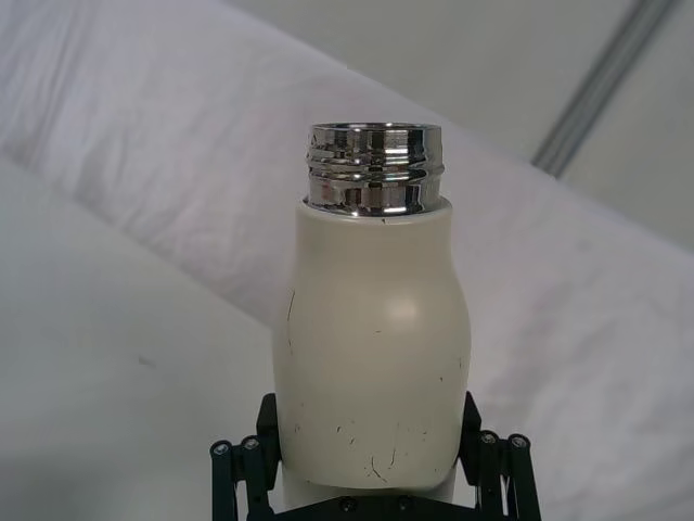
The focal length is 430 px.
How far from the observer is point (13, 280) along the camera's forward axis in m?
0.370

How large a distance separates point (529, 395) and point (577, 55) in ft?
1.678

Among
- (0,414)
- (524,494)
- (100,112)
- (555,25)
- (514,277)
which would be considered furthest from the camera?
(555,25)

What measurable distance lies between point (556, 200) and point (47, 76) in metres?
0.707

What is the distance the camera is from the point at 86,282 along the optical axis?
0.416 m

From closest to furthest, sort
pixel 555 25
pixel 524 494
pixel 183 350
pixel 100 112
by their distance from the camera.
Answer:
pixel 524 494, pixel 183 350, pixel 100 112, pixel 555 25

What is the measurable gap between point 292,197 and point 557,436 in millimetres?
440

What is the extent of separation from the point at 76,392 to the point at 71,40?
0.531 meters

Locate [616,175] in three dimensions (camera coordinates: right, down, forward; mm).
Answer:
(414, -144, 661)

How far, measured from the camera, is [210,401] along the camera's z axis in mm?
358

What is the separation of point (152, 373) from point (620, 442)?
51.6 centimetres

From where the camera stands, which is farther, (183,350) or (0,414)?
(183,350)

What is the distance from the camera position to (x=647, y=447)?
490 millimetres

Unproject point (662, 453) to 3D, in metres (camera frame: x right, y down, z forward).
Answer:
(0.358, 0.214, 0.488)

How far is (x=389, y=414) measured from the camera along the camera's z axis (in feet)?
0.424

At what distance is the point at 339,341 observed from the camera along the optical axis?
12.4 cm

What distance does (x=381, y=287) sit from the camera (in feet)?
0.398

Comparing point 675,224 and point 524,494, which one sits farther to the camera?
point 675,224

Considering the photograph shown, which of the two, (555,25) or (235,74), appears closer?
(235,74)

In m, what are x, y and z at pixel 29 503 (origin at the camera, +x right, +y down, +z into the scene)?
(-0.173, 0.127, 0.228)

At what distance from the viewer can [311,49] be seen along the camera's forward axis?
0.522 metres

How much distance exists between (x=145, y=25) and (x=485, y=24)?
0.502m

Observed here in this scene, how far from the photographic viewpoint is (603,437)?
501 millimetres
